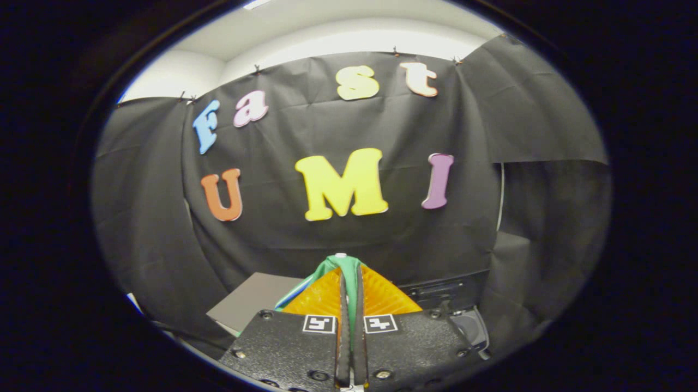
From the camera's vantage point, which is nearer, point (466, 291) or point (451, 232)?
point (466, 291)

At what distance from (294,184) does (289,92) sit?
535mm

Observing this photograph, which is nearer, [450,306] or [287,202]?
[450,306]

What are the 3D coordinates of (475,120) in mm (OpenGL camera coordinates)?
(635, 495, -674)

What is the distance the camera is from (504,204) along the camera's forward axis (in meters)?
0.710

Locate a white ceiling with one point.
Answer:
(342, 7)

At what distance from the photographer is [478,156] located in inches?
28.05

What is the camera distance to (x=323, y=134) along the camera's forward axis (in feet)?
2.345

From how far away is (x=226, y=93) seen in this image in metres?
0.656

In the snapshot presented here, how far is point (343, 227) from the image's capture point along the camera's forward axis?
79.7 centimetres

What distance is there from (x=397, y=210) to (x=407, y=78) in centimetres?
75.9

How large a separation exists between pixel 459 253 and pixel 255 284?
0.978 m

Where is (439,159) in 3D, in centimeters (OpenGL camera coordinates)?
(39.2, 23.2, -73.5)

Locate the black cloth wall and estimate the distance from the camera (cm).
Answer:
[349, 228], 79.8 cm

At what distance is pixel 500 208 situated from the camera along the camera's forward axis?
0.731m

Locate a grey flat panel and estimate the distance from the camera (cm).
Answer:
[256,299], 38.2 cm

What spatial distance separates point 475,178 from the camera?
29.01 inches

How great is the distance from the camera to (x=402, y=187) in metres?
0.761

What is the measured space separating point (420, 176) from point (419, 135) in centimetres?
21.9
